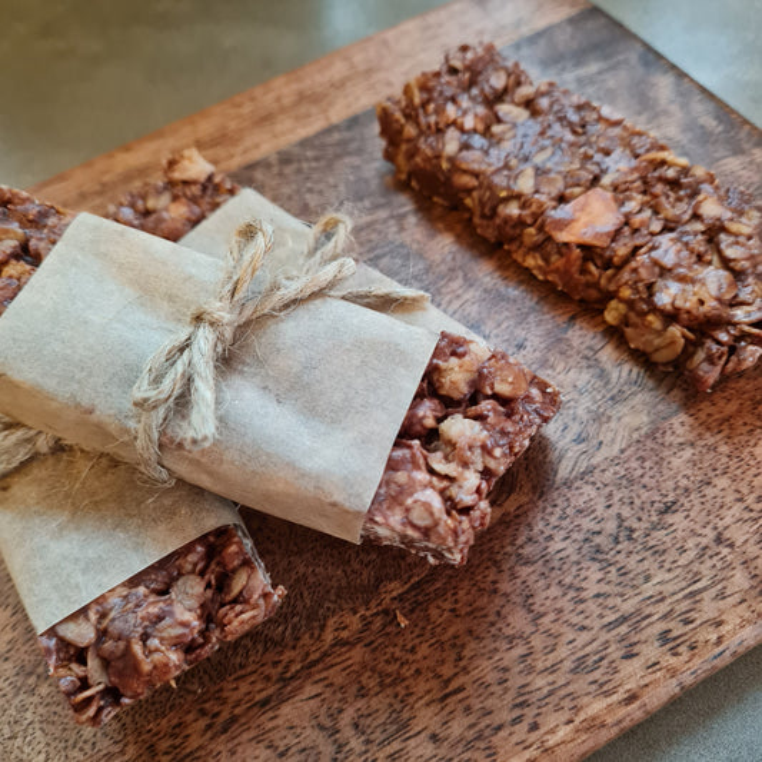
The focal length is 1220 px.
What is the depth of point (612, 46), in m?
0.277
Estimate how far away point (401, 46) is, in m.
0.284
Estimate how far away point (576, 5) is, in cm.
28.3
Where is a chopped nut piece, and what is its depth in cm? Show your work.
Pixel: (586, 219)
Edge pixels: (546, 229), (618, 210)
Size in pixels = √((618 - 546)² + (229 - 210)²) = 74 px
True size ≈ 1.4 cm
Distance = focal length · true size / size in pixels = 1220 · 1.4 / 74 = 23.1 cm
